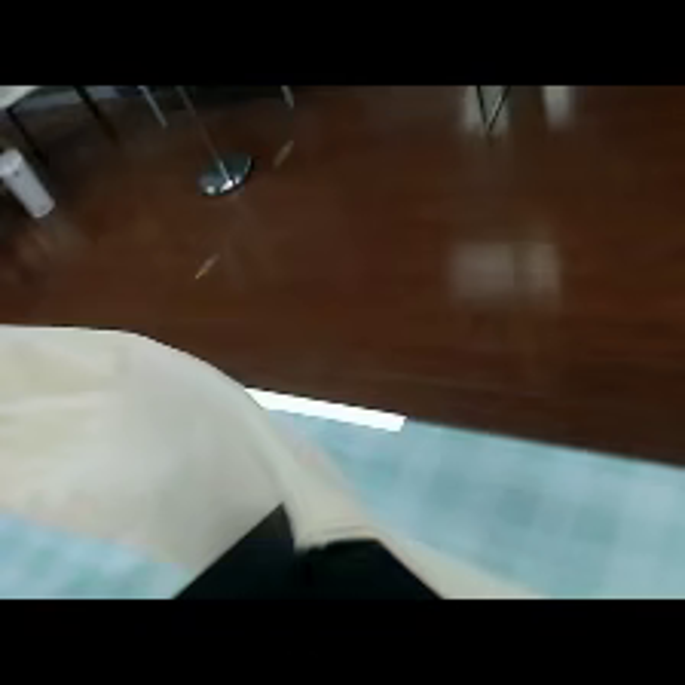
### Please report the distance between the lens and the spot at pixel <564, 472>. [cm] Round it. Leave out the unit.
69

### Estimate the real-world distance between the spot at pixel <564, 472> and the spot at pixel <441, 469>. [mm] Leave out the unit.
122

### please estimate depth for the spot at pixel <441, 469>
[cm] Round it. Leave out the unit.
74

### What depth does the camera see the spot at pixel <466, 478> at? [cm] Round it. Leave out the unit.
73

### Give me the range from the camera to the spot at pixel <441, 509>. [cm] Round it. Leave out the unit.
72

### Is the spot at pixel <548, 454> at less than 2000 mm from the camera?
yep

